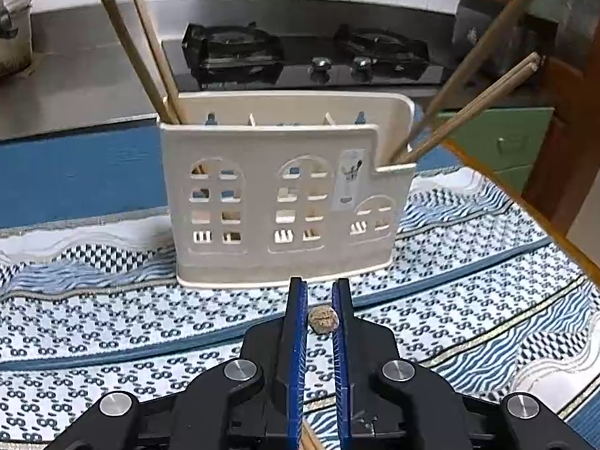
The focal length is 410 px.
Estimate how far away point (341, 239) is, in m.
0.325
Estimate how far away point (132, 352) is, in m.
0.253
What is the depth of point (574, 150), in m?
1.151
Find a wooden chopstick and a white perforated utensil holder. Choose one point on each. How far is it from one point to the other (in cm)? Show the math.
Wooden chopstick: at (311, 441), depth ~ 22.2 cm
White perforated utensil holder: at (278, 192), depth ~ 28.1 cm
Gap across the image ~ 16.0 cm
Depth gap = 28.1 - 22.2 = 5.9 cm
Distance = sqrt(gap across the image**2 + depth gap**2) = sqrt(16.0**2 + 5.9**2) = 17.1 cm
